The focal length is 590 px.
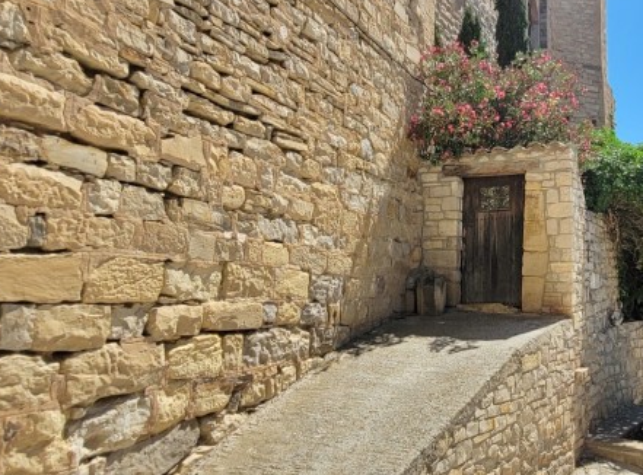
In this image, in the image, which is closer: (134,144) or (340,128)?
(134,144)

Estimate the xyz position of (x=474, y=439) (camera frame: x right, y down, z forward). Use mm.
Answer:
(1171, 1502, 4280)

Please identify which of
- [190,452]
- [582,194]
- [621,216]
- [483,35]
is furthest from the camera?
[483,35]

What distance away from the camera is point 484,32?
1270 cm

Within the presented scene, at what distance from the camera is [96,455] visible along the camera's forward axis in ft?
11.9

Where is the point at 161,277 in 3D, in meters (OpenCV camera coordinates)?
(-0.86, 0.24, 4.01)

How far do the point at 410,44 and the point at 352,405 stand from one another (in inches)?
176

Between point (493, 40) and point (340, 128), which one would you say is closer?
point (340, 128)

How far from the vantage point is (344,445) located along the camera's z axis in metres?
4.04

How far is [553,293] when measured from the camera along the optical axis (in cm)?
631

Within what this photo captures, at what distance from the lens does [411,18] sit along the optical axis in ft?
23.4

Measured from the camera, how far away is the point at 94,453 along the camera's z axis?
3632mm

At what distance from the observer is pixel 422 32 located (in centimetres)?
733

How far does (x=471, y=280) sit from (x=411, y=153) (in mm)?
1684

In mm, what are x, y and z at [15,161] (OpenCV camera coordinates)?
(-1349, -369, 3381)

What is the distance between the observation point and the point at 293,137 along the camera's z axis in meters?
5.11

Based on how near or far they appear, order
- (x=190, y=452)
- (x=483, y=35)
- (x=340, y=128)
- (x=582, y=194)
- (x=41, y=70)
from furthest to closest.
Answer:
(x=483, y=35), (x=582, y=194), (x=340, y=128), (x=190, y=452), (x=41, y=70)

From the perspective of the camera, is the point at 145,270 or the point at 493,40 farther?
the point at 493,40

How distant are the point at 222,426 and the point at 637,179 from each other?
674cm

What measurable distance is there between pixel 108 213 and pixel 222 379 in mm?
1351

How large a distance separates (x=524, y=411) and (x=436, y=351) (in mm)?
944

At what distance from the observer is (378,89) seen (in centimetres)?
635

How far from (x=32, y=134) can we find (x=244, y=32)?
1.82m
